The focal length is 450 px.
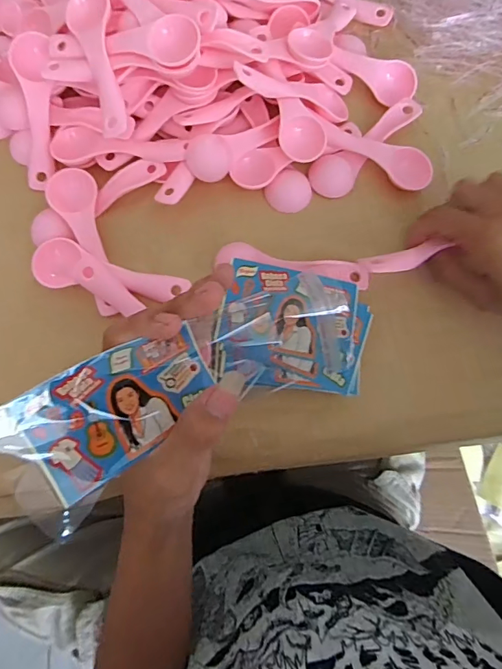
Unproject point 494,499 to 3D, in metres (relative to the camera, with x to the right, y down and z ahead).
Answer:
(0.392, 0.254, 0.831)

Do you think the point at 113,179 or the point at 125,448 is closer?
the point at 125,448

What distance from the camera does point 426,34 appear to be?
35.9 cm

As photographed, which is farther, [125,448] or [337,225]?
[337,225]

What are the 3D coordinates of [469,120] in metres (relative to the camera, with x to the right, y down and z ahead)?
(0.183, -0.183, 0.367)

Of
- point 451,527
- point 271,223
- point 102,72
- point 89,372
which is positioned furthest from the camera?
point 451,527

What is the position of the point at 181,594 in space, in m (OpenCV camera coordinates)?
(-0.049, 0.165, 0.330)

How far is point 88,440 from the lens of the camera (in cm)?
22.8

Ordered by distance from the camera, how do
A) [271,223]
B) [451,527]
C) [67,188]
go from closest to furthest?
[67,188] < [271,223] < [451,527]

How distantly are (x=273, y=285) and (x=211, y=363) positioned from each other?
6.8cm

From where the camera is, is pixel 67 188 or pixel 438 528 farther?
pixel 438 528

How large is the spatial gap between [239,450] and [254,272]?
119 millimetres

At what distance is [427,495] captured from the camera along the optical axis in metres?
0.74

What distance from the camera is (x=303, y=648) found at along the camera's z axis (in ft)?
0.99

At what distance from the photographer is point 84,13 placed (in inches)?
10.76

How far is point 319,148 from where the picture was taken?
0.33 metres

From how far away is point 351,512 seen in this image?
18.50 inches

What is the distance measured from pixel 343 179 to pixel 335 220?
0.109 feet

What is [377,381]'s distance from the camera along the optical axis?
0.34 m

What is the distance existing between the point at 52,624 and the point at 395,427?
1.578ft

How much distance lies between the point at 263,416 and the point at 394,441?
9.4cm

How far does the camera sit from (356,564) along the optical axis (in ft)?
1.36

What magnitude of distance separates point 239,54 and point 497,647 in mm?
423
